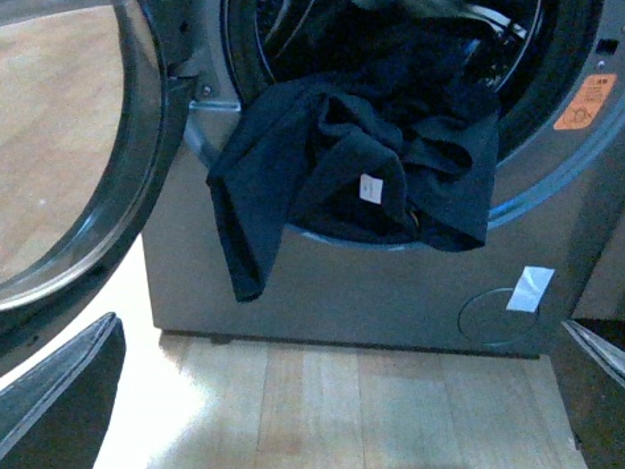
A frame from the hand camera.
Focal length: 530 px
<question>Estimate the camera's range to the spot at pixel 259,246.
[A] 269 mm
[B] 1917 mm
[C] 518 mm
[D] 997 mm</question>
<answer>C</answer>
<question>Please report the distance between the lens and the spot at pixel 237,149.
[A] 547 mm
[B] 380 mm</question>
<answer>A</answer>
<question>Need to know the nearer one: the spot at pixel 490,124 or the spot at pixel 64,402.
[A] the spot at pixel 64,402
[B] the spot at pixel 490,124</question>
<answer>A</answer>
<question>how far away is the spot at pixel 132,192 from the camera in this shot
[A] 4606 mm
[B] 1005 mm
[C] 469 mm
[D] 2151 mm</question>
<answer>C</answer>
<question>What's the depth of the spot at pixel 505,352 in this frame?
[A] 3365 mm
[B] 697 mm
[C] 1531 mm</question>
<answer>B</answer>
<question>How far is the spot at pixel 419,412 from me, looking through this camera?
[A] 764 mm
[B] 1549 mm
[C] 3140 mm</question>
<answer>A</answer>
